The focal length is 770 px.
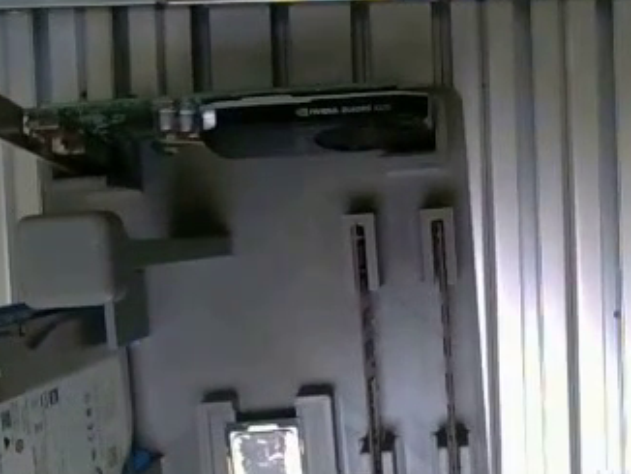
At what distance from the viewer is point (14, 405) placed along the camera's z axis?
0.967 ft

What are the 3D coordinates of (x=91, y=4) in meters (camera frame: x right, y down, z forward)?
(-0.105, -0.111, 0.387)

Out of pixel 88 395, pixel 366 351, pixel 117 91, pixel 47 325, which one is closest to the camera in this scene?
pixel 47 325

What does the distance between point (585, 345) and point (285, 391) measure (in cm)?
14.9

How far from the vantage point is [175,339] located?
38.3cm

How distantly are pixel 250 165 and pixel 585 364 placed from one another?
0.189m

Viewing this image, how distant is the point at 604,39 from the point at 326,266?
0.568 feet

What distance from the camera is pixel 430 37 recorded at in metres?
0.369

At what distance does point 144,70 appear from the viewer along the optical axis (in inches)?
15.44

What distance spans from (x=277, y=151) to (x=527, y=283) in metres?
0.135

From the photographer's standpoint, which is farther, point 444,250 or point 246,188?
point 246,188

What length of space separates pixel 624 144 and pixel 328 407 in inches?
7.51

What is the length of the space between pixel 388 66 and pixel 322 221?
82mm

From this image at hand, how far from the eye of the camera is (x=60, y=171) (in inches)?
13.84

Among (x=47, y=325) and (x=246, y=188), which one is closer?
(x=47, y=325)

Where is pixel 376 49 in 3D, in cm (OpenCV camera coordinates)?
(3.0, -9.1, 37.3)

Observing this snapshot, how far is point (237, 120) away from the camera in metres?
0.302

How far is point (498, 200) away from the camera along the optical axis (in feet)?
1.197

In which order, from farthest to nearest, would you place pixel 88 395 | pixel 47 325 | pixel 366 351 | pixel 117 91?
pixel 117 91 > pixel 366 351 > pixel 88 395 > pixel 47 325

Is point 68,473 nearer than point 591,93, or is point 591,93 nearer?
point 68,473

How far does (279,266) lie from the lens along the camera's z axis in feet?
1.228

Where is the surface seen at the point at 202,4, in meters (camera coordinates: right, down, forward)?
(-0.054, -0.112, 0.386)

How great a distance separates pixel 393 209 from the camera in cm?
36.5
